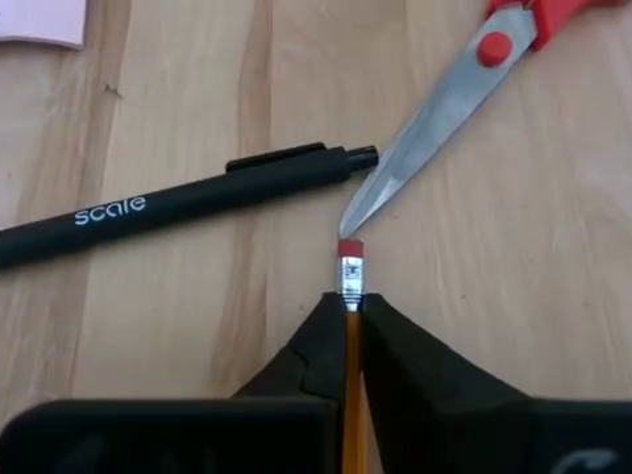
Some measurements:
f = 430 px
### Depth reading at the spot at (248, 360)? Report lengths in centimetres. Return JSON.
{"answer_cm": 10.2}

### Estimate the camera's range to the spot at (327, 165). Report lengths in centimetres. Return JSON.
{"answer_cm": 11.1}

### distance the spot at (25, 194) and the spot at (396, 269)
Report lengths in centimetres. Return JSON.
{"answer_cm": 10.1}

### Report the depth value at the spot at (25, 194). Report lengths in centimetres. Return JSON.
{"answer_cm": 11.1}

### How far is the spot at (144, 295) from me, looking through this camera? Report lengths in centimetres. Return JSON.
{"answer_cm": 10.5}

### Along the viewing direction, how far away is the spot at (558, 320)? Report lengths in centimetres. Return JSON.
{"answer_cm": 11.0}

